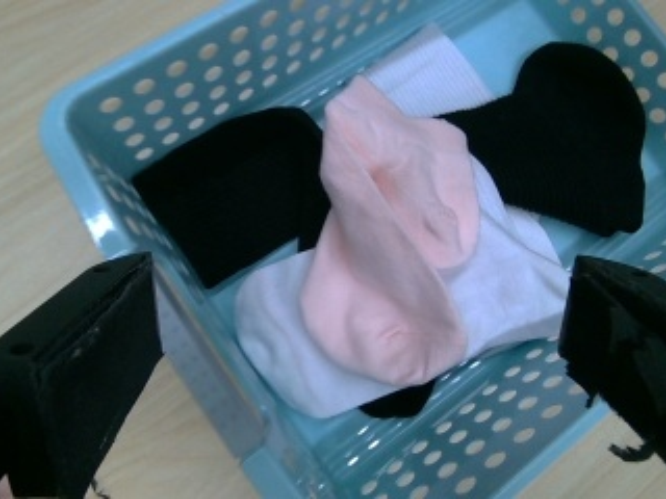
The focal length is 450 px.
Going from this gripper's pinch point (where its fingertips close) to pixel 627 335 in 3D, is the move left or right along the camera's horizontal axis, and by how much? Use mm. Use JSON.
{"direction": "right", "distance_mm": 44}

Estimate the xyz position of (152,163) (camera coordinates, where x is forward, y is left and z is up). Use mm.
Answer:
(232, 94, 45)

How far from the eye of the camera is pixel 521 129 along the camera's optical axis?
25.3 centimetres

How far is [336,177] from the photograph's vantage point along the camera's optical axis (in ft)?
0.681

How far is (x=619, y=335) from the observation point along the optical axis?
0.079 metres

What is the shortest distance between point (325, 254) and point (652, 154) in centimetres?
21.6

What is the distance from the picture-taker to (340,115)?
0.672 feet

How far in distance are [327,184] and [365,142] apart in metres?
0.025

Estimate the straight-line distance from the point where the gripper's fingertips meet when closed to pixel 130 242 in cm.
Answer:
8.8

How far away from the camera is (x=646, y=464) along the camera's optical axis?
256mm

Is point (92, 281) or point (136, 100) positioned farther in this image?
point (136, 100)

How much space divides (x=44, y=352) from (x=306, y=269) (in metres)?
0.175

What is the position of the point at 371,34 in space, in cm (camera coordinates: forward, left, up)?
(26.2, -2.2, 12.5)

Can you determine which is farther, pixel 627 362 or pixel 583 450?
pixel 583 450

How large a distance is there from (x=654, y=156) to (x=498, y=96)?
0.104m

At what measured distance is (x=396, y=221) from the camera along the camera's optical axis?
204mm

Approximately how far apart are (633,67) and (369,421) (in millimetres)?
249

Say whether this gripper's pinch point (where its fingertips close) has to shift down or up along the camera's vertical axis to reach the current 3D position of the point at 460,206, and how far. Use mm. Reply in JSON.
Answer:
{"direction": "up", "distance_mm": 28}

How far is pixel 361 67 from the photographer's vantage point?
0.872 feet

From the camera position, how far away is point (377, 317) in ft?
0.737

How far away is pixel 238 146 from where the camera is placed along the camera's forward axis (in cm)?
24.2

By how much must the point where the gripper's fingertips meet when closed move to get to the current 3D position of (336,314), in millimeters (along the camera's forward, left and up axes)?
(112, 5, -25)

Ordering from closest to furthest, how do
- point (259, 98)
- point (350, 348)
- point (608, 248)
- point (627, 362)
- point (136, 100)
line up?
point (627, 362) < point (136, 100) < point (350, 348) < point (259, 98) < point (608, 248)

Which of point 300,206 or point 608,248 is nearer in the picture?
point 300,206

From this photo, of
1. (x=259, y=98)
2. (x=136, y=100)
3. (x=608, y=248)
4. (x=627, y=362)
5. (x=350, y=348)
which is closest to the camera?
(x=627, y=362)

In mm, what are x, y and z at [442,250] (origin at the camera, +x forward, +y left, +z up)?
(206, -49, 0)

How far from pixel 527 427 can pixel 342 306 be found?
96 millimetres
